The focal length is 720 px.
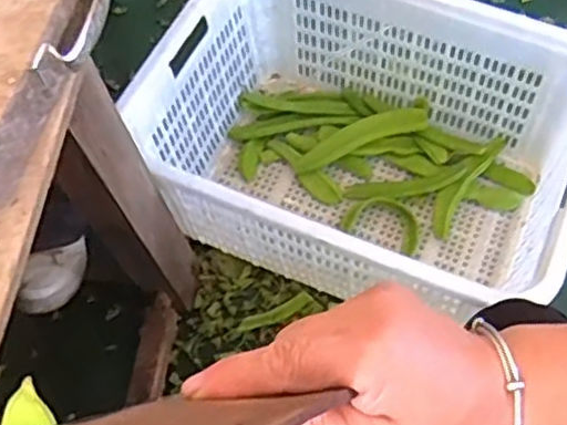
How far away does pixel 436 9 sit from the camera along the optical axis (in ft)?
3.498

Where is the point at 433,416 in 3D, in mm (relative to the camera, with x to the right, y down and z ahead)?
(62, 84, 296)

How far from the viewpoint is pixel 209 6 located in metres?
1.089

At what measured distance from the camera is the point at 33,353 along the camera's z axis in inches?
46.03

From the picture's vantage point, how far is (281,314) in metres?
1.142

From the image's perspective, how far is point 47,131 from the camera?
0.502 metres

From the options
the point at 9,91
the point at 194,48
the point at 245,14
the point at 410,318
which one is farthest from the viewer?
the point at 245,14

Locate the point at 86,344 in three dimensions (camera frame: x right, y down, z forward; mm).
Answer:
(-313, 211, 1195)

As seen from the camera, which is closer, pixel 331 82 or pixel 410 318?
pixel 410 318

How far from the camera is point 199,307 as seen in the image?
3.829ft

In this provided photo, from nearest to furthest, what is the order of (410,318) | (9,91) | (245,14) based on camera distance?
(410,318), (9,91), (245,14)

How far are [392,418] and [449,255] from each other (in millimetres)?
908

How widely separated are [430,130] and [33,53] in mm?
848

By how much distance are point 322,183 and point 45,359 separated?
52.3 centimetres

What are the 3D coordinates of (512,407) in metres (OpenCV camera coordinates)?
(0.100, 0.085, 0.310)

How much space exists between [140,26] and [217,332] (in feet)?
2.342

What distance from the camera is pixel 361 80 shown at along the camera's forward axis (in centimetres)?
126.9

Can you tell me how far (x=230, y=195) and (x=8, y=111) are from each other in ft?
1.475

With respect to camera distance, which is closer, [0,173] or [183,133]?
[0,173]

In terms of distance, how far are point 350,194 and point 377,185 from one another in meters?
0.047

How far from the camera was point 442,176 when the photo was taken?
1.203 m

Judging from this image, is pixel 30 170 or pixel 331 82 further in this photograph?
pixel 331 82

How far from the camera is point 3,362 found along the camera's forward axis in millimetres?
1175
